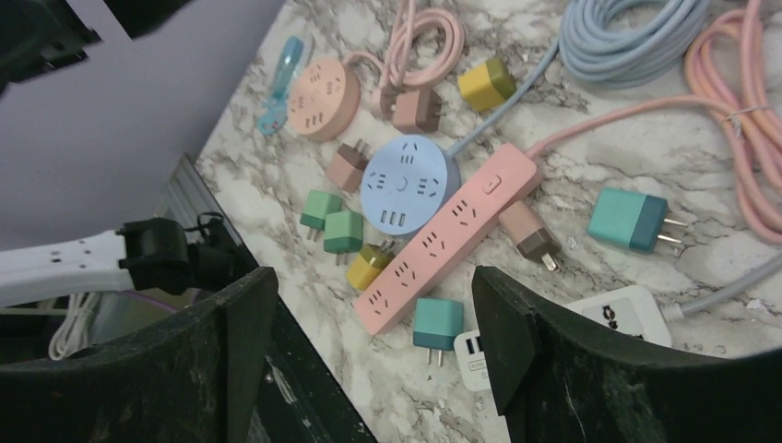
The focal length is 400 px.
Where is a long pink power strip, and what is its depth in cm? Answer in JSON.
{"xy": [506, 179], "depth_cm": 35.4}
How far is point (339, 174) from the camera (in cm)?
48.0
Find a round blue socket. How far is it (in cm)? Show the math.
Location: (411, 180)
Edge pixels: (369, 222), (438, 147)
Size in pixels = √((438 − 369)² + (222 − 147)²) = 102 px
Real size ≈ 10.7 cm
Distance = focal length × real size / size in pixels = 400 × 10.7 / 102 = 42.0 cm
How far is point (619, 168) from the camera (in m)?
0.330
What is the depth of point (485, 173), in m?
0.367
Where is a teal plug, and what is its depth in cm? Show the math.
Location: (628, 212)
Edge pixels: (631, 250), (645, 195)
Size in pixels = √((645 − 631)² + (250 − 195)²) = 57 px
Real size ≈ 4.1 cm
Distance = focal length × real size / size in pixels = 400 × 4.1 / 57 = 28.8 cm
